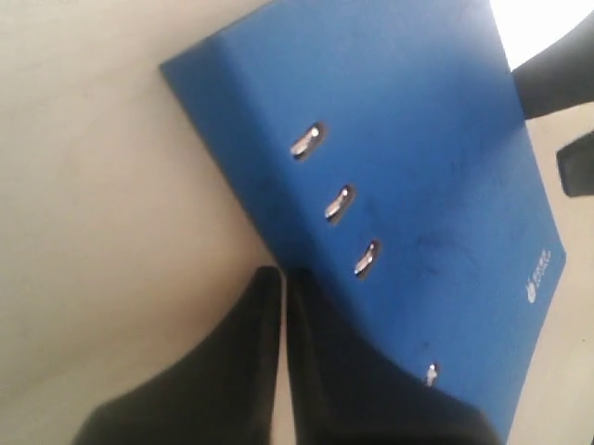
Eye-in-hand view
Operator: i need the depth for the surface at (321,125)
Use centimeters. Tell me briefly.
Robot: It's about 11.4 cm away.
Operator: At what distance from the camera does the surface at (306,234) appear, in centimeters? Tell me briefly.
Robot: I'd say 11.4 cm.
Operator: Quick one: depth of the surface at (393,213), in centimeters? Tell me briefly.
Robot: Close to 13.3 cm.
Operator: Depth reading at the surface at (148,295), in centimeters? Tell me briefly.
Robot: It's roughly 10.5 cm from the lens.
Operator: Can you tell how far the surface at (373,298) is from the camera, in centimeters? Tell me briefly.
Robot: About 12.7 cm from the camera.
